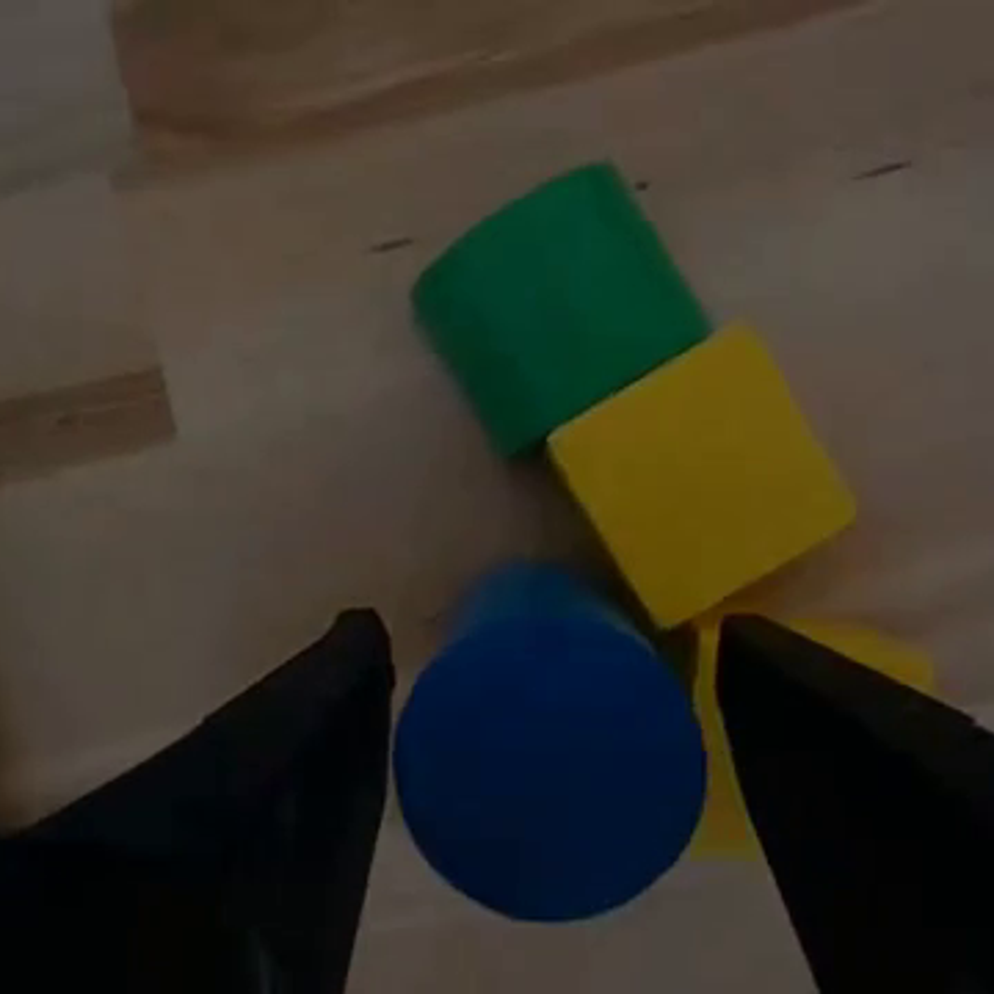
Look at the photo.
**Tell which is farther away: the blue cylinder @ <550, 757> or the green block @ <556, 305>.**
green block

